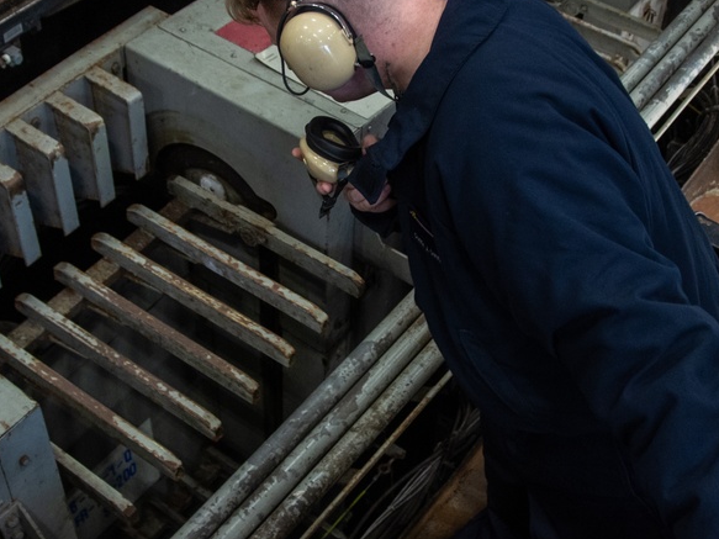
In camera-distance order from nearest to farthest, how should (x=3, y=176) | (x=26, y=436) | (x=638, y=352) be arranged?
(x=638, y=352) → (x=26, y=436) → (x=3, y=176)

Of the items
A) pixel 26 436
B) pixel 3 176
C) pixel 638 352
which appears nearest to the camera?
pixel 638 352

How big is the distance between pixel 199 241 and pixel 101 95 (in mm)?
420

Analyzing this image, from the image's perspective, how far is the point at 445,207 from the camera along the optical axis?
145 centimetres

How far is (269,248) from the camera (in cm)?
246

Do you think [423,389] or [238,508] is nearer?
[238,508]

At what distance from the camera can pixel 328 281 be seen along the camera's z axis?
2401mm

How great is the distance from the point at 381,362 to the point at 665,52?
1221 millimetres

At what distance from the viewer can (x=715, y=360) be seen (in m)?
1.23

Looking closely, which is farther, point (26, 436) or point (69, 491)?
point (69, 491)

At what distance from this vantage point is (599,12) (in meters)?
3.03

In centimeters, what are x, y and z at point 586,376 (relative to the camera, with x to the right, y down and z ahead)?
(29, 14, 127)

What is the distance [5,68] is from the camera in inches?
103

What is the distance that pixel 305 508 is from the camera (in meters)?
1.88

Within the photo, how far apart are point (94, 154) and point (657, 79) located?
1.43 metres

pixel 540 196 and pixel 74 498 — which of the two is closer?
pixel 540 196

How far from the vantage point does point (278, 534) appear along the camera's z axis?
1823 millimetres

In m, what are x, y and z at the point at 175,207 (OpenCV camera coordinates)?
(-0.48, -0.16, 2.59)

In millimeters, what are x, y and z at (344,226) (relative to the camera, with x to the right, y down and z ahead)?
(-36, -104, 2398)

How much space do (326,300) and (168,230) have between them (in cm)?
44

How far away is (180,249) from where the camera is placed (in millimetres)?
2415

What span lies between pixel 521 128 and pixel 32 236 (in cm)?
141

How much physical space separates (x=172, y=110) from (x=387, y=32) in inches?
39.3
